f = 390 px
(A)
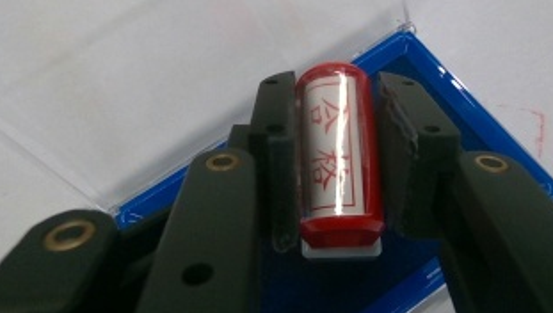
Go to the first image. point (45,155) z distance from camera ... 17.6cm
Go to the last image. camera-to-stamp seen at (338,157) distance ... 10.0cm
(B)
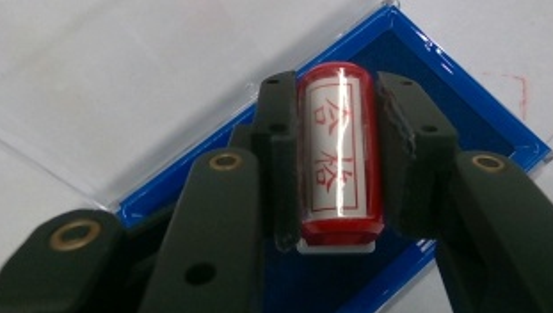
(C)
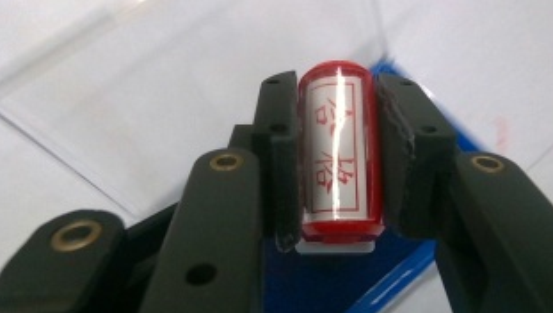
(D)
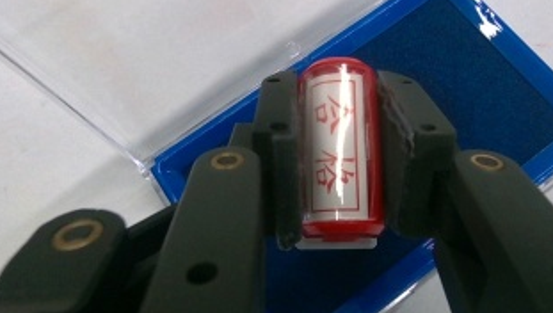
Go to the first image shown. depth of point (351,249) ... 10.4cm
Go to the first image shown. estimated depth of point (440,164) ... 8.0cm
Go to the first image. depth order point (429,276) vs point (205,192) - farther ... Point (429,276)
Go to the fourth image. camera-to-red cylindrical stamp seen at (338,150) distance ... 10.0cm
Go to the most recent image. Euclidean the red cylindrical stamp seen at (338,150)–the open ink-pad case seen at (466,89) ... 6.1cm
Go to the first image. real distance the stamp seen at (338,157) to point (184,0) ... 13.7cm
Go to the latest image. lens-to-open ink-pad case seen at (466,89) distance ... 12.8cm
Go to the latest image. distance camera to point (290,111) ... 9.3cm
